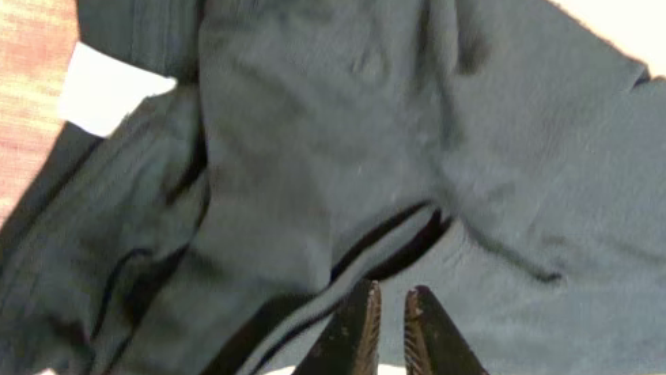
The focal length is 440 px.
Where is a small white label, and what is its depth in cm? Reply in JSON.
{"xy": [105, 88], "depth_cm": 15.8}
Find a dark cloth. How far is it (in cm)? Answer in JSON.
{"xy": [413, 139], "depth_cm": 20.5}
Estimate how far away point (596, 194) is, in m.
0.255
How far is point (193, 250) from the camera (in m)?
0.183
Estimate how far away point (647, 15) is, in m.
0.235
